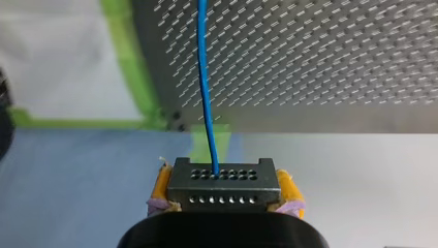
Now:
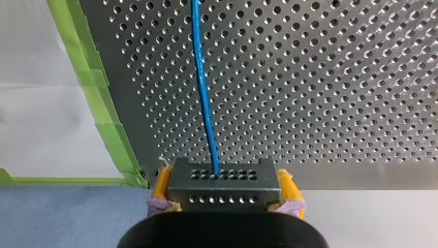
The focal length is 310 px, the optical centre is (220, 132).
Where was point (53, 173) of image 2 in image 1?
[73, 113]
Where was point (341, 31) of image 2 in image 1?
out of view
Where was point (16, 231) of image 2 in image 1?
[37, 172]
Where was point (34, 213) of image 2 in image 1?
[55, 154]
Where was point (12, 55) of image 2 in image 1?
out of view
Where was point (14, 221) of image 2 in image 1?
[36, 162]
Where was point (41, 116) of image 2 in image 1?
[62, 51]
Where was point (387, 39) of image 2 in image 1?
out of view
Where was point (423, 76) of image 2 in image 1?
out of view
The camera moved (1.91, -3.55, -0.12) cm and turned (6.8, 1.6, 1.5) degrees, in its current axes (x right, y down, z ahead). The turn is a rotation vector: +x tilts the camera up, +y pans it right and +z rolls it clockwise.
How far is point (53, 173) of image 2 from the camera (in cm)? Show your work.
Same point in image 1: (73, 113)
Lens distortion: small
With the camera's turn undone = (73, 113) rotated by (-6.8, -1.6, -1.5) degrees = (62, 154)
Shift in y = 154 - 173 = -19 px
Pixels from centre = 154 - 132 = 22 px
Depth = (focal length * move down - pixels from centre * move ahead) / shift = (310 * (-3.55) - 22 * (-0.12)) / (-19) = (-1100.5 - (-2.64)) / (-19) = -1097.86 / (-19) = 57.8 cm
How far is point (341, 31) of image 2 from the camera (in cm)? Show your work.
Same point in image 1: out of view, so can't triangulate
Depth by eye ≈ 34.7 cm
